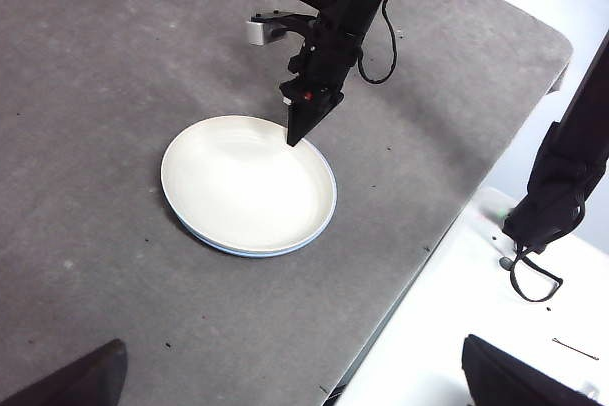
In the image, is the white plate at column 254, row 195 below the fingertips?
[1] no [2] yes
1
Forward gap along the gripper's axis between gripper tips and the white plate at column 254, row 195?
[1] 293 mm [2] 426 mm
2
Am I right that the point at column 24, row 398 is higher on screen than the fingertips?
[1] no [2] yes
1
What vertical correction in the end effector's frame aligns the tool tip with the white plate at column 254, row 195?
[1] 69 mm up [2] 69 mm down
2
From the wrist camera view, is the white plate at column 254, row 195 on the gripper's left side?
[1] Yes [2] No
1
